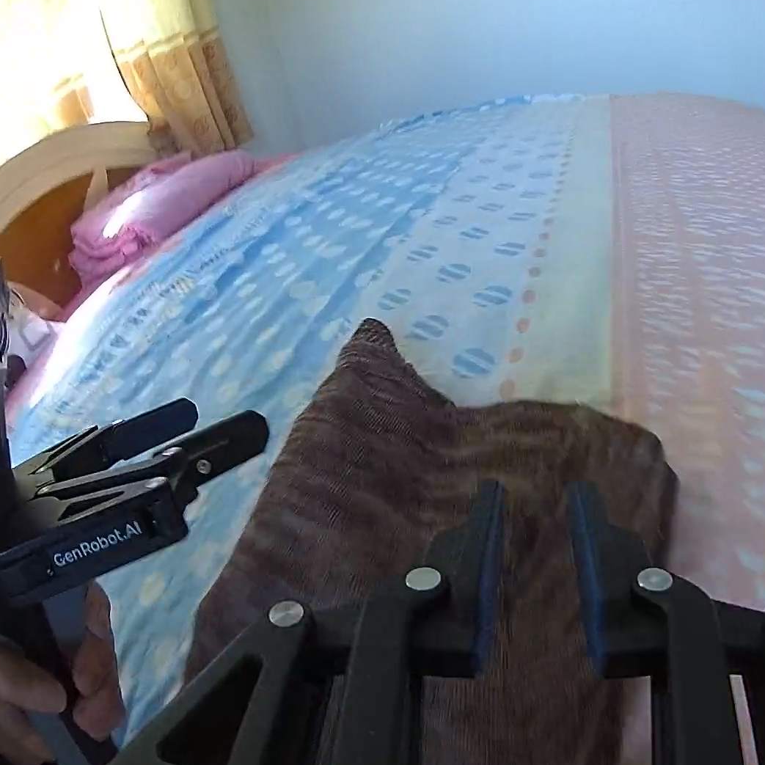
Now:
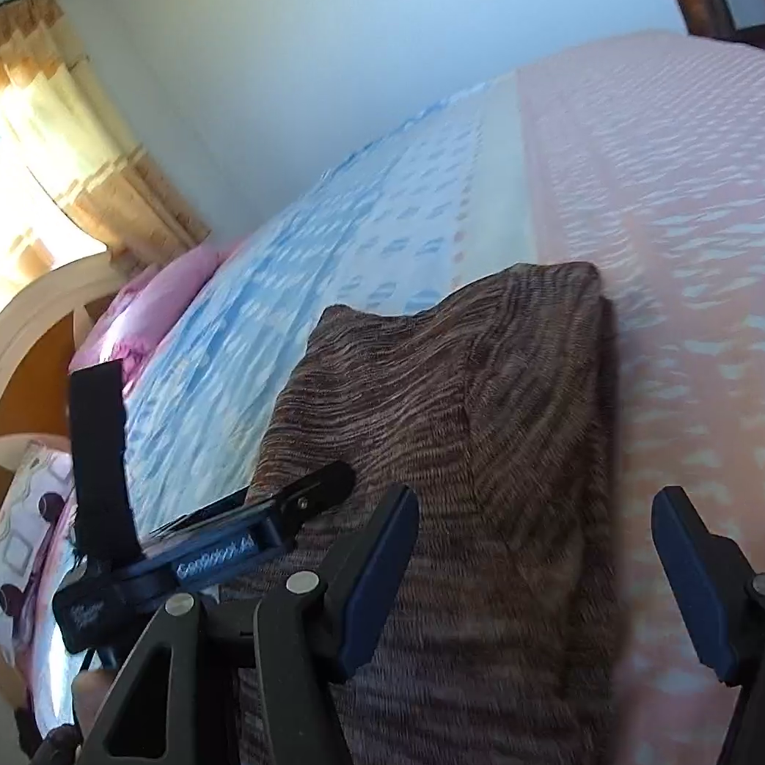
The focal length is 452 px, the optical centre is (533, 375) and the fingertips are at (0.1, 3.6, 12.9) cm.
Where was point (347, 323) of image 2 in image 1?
[389, 366]
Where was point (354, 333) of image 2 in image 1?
[395, 386]
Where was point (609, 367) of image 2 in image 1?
[663, 556]
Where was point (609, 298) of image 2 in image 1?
[677, 469]
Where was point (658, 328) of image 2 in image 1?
[717, 526]
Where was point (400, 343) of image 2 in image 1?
[441, 445]
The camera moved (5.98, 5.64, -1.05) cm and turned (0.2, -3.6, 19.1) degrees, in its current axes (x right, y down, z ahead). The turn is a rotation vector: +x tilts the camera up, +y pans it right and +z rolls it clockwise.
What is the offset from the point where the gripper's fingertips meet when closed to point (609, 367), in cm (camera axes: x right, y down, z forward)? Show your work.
In image 1: (663, 556)
Lens distortion: too large to triangulate
Depth ≈ 18.6 cm
Right of the camera = (x − centre x) × depth ÷ focal length = (609 − 533) × 18.6 ÷ 452 = 3.1 cm
Down from the camera = (y − centre y) × depth ÷ focal length = (367 − 375) × 18.6 ÷ 452 = -0.3 cm
Offset = (right, down, depth) − fingertips = (3.1, -0.3, 18.6) − (0.1, 3.6, 12.9) = (3.0, -3.9, 5.7) cm
Is that point where the fingertips would close? no
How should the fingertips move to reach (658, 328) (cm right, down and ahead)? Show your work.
In image 1: (717, 526)
Lens distortion: too large to triangulate
Depth ≈ 19.5 cm
Right of the camera ≈ 5.6 cm
Down from the camera ≈ -2.1 cm
Offset = (right, down, depth) − fingertips = (5.6, -2.1, 19.5) − (0.1, 3.6, 12.9) = (5.5, -5.7, 6.6) cm
Is that point where the fingertips would close? no
